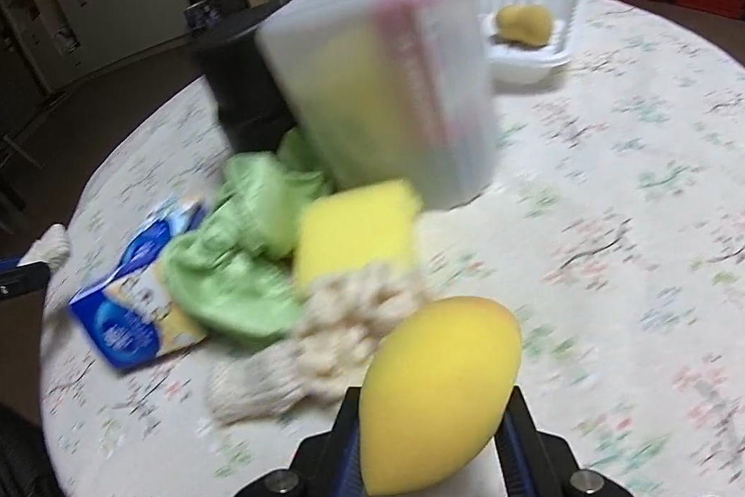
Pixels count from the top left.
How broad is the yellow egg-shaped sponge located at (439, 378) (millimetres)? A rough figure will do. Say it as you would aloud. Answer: Thirty-six millimetres.
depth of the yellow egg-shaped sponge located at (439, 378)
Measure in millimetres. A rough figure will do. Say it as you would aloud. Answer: One hundred one millimetres.
